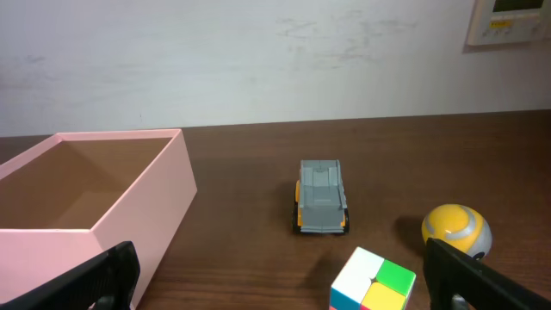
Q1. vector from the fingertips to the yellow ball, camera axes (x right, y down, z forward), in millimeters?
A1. (171, 32, 167)

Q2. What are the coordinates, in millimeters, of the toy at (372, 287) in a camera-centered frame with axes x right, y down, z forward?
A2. (76, 102, 212)

